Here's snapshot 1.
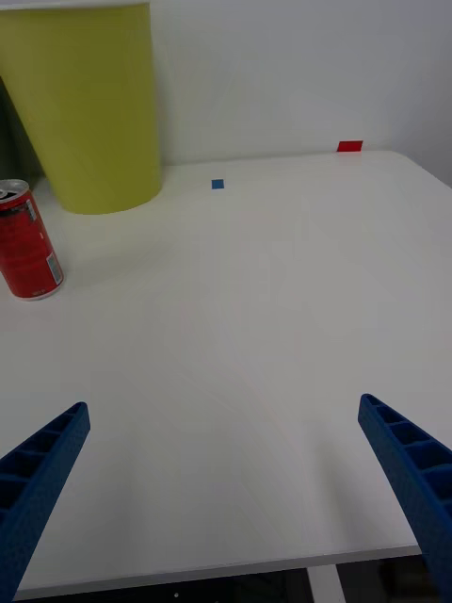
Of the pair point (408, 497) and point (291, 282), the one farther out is point (291, 282).
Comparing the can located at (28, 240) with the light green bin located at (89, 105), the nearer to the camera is the can.
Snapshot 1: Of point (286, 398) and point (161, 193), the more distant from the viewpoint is point (161, 193).
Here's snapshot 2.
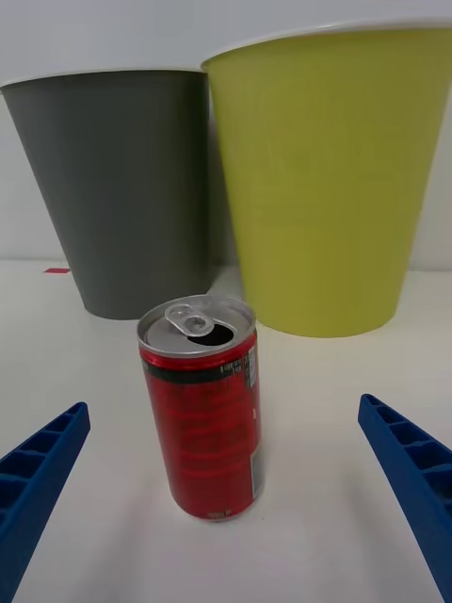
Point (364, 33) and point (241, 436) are 237mm apart.
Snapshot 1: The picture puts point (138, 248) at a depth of 436mm.
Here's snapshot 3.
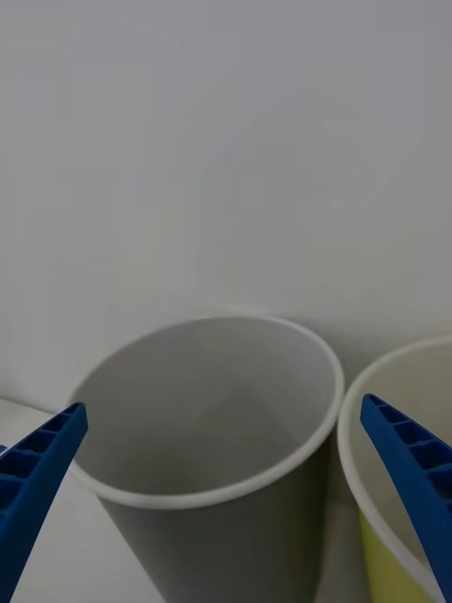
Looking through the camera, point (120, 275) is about 419mm away.
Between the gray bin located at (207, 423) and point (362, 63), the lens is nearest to point (362, 63).
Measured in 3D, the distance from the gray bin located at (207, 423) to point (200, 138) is 276mm.
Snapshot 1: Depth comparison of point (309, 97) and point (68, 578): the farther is point (309, 97).
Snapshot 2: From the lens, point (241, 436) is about 164mm away.
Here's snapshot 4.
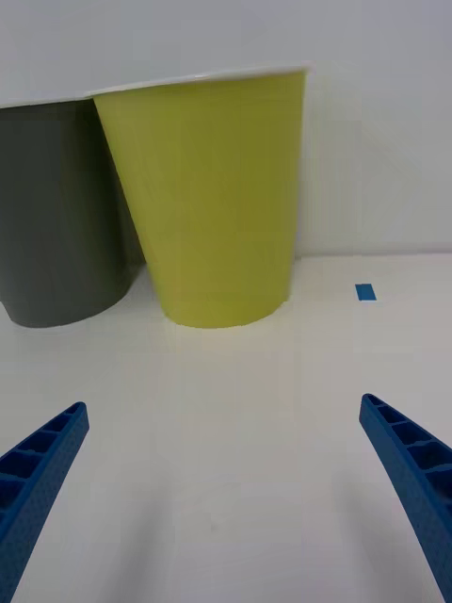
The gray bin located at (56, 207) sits 368mm from the camera.
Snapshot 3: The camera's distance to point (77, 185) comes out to 389mm.
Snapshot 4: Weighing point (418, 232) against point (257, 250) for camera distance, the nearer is point (257, 250).
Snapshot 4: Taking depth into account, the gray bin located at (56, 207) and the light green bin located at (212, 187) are 168mm apart.
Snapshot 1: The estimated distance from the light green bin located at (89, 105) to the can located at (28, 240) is 196mm.
